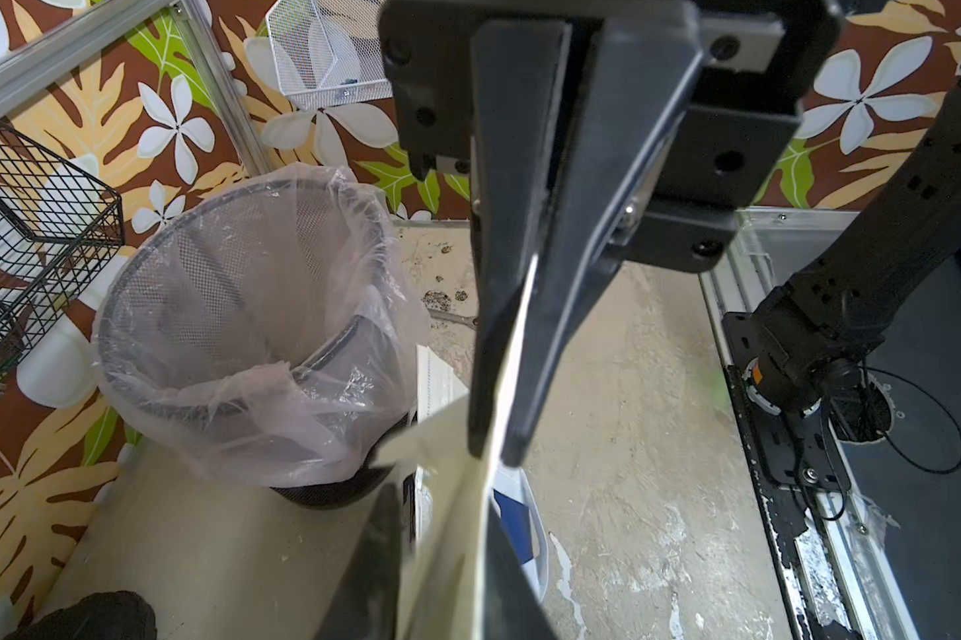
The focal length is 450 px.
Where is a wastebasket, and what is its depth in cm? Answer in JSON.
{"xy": [263, 321], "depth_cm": 51.5}
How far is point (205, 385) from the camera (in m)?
0.298
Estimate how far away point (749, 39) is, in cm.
9.7
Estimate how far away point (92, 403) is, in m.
0.545
